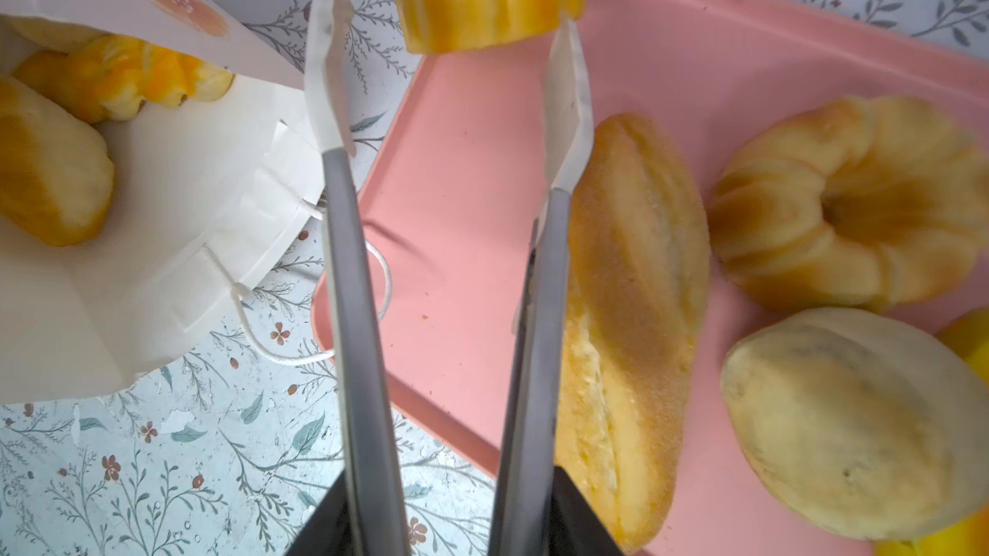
(1) Which way should the gripper move sideways to bump into the round bun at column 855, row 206, right or left, from the camera's view?
Solution: right
(2) Would shoving the round bun leftward bring it closer to the middle of the picture?
Solution: yes
